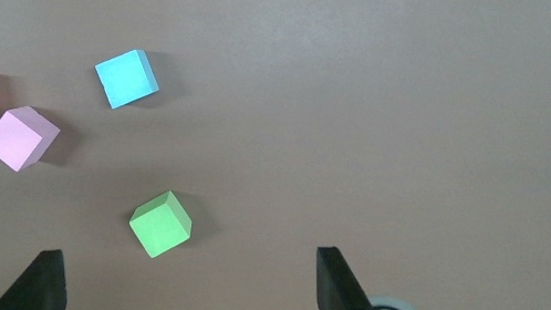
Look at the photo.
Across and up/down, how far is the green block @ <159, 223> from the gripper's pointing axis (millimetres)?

67 millimeters to the left, 154 millimeters down

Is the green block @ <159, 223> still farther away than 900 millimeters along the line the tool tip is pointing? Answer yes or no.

no

